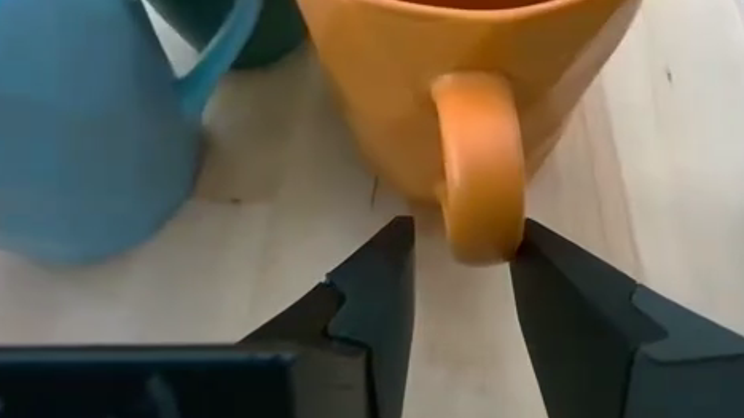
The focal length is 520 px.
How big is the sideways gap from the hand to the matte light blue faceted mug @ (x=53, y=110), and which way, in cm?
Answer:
9 cm to the left
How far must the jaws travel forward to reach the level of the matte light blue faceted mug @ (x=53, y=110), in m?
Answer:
0.01 m
